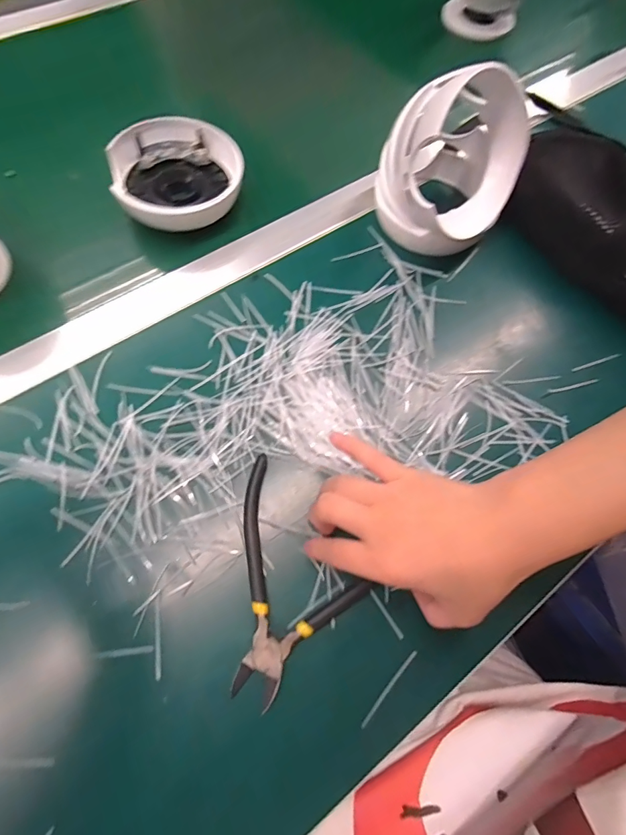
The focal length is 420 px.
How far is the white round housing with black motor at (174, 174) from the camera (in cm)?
38.6
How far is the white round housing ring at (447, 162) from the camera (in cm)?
35.7
